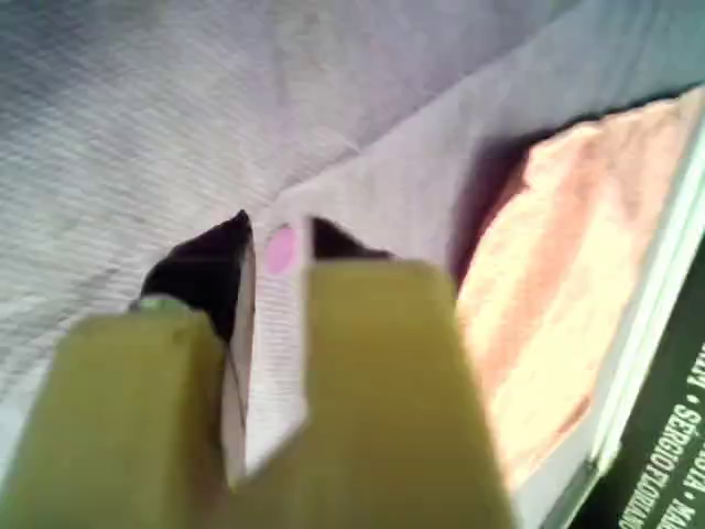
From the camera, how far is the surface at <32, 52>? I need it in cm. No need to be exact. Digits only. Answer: 8
